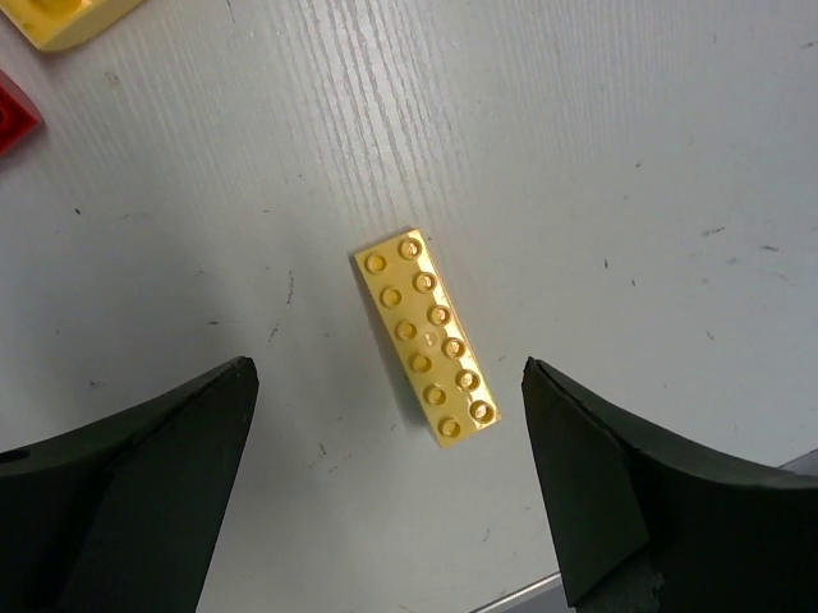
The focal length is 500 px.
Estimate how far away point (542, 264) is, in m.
0.252
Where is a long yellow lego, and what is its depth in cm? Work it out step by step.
Location: (399, 271)
Edge pixels: (386, 241), (472, 435)
Span in the image = sqrt((472 - 386)^2 + (435 - 241)^2) = 212 px
Actual span: about 9.5 cm
Depth = focal length * actual span / span in the image = 500 * 9.5 / 212 = 22.4 cm
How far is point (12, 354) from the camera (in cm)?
20.2
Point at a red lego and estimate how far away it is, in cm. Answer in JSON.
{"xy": [21, 115], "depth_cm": 16.8}
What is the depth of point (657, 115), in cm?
24.6
